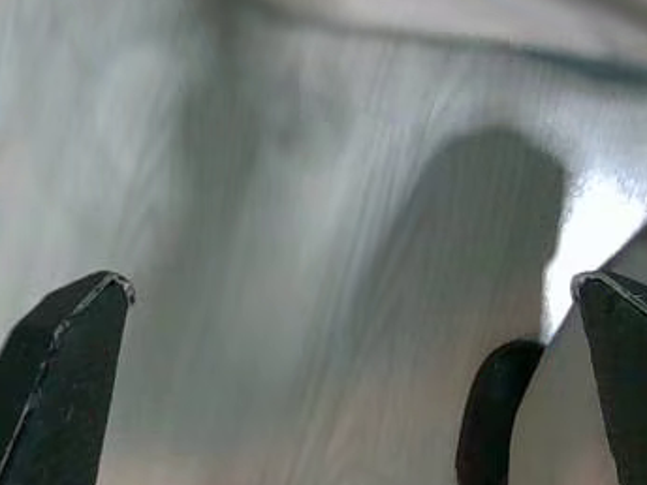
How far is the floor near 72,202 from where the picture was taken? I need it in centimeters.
55
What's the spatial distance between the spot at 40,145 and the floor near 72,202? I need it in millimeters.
48
